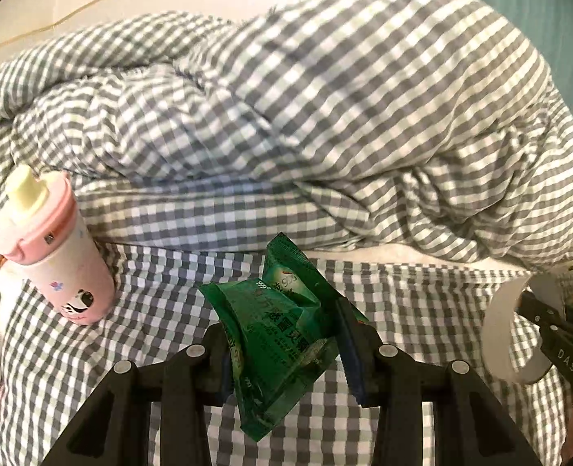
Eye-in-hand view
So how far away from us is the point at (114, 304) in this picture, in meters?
Depth: 0.210 m.

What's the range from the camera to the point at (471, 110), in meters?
The camera is 0.160 m from the point at (471, 110).

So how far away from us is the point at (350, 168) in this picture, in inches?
The camera is 8.3 in from the point at (350, 168).

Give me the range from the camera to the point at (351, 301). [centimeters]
I'd estimate 22.4 cm.

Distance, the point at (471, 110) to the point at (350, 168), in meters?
Looks like 0.132 m.

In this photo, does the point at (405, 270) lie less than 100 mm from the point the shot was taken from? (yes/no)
no

